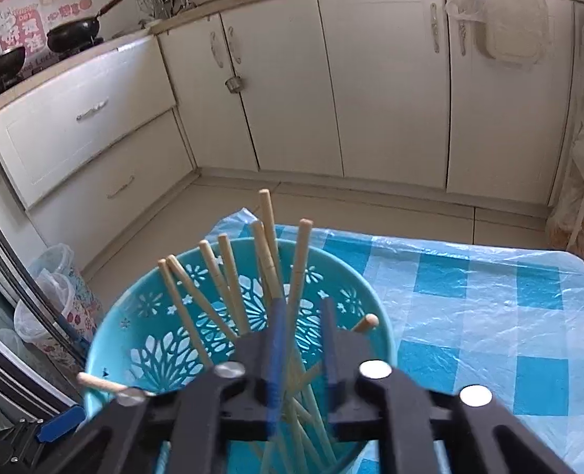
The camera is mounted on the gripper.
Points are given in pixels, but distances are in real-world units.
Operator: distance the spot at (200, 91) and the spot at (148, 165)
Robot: The segment joining the spot at (200, 91) and the spot at (148, 165) has a length of 14.6in.
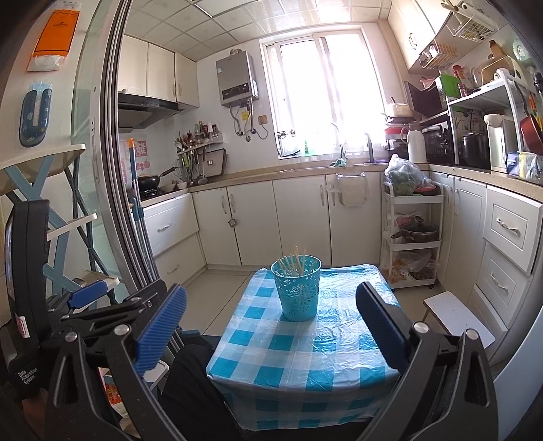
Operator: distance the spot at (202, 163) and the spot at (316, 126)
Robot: The segment joining the spot at (202, 163) and the spot at (316, 126) has a length of 46.0in.
